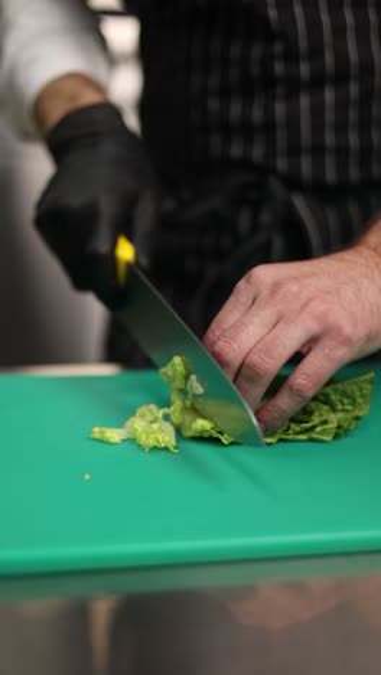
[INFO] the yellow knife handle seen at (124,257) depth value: 104.8 centimetres.
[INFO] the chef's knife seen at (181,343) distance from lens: 94.1 centimetres.
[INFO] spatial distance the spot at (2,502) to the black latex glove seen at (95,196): 30.8 centimetres.
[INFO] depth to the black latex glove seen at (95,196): 109.3 centimetres.
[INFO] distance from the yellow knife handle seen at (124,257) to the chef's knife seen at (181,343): 12.5 centimetres.
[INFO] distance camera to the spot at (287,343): 89.7 centimetres.
